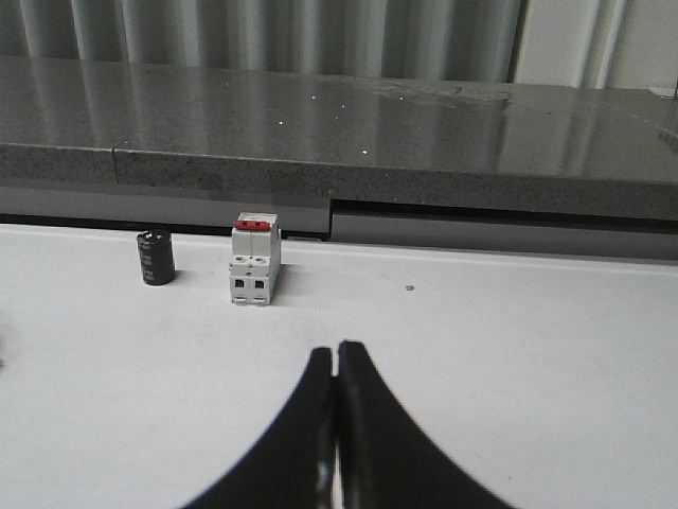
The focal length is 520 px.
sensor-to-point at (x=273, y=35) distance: 105.1 cm.
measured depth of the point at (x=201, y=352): 41.3 cm.
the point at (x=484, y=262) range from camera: 56.6 cm.
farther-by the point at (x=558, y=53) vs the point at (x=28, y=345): 63.5 cm.
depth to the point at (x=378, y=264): 55.3 cm.
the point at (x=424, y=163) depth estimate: 55.3 cm.
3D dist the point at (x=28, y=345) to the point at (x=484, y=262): 43.5 cm.
